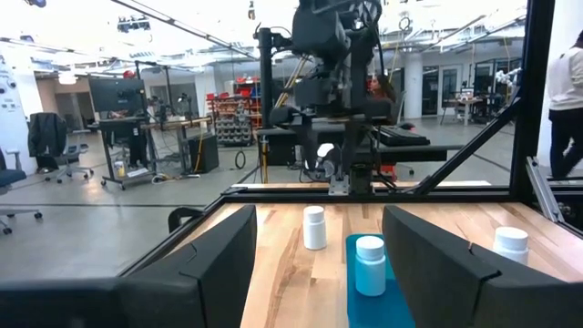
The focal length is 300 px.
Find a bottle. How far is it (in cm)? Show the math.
Position in the image: (371, 259)
Edges: (370, 236), (370, 296)
Span in pixels = 296 - 236 = 60 px
Real span ≈ 7.6 cm
Depth = focal length * real span / span in pixels = 300 * 7.6 / 60 = 38.0 cm
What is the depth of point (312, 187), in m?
0.797
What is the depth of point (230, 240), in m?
0.076
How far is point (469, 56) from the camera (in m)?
4.313
